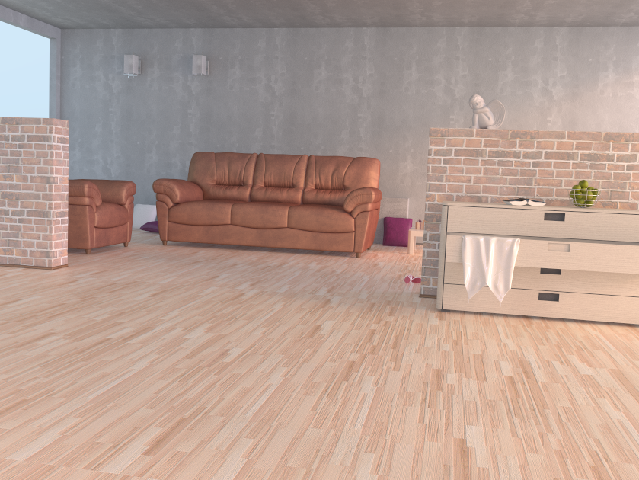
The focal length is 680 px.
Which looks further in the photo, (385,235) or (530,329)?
(385,235)

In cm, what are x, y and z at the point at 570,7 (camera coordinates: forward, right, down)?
(658, 243, -226)

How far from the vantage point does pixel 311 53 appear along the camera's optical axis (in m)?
7.92

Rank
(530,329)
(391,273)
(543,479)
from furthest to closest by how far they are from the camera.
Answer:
(391,273) → (530,329) → (543,479)

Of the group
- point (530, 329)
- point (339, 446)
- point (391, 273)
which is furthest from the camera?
point (391, 273)

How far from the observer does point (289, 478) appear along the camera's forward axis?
161 centimetres

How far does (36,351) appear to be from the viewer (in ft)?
8.58

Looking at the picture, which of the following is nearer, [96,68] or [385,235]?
[385,235]

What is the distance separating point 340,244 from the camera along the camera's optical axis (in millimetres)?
6263

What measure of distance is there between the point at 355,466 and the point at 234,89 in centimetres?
695

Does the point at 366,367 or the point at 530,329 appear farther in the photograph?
the point at 530,329

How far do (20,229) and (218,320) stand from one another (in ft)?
7.23

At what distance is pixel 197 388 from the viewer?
2250mm

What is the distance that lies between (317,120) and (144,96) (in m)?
2.22

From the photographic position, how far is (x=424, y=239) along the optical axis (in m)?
4.22

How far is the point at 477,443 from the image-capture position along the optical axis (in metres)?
1.89

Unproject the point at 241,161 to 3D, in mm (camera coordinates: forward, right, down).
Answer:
(7173, -836, -839)

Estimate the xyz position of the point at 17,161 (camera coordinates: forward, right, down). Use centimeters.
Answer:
(471, -212, -55)

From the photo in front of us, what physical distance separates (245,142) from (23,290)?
15.1 feet

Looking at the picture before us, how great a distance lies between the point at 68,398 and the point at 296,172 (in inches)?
200

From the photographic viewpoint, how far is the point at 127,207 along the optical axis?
20.6 feet

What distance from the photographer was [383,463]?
1.72m

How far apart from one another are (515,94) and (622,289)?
14.4 feet
